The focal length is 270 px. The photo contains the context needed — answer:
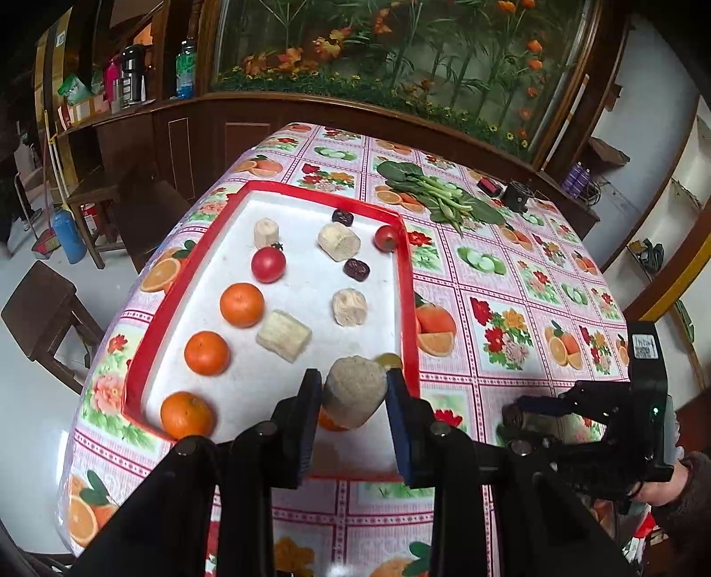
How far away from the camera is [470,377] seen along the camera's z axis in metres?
0.238

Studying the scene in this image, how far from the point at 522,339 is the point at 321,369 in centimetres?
24.4

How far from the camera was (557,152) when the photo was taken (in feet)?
3.687

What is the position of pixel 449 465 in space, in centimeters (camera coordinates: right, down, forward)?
(2.6, 4.3, 6.2)

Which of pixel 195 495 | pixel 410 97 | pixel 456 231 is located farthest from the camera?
pixel 410 97

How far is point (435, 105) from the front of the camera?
100.6 centimetres

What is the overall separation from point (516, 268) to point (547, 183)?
127.0cm

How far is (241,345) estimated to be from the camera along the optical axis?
20.3 cm

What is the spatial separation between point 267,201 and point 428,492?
35.7 centimetres

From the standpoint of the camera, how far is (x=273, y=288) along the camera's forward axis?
0.245 m

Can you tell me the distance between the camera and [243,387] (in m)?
0.183

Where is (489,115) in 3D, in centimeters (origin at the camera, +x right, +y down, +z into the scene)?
(71.2, -98.9, 102.6)

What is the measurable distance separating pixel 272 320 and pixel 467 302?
0.221 m

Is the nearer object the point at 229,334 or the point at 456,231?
the point at 229,334

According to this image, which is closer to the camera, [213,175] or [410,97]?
[410,97]

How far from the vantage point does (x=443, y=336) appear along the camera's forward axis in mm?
262

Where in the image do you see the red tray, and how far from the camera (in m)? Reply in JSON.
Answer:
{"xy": [405, 284], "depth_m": 0.264}

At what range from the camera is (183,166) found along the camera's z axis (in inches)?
42.27
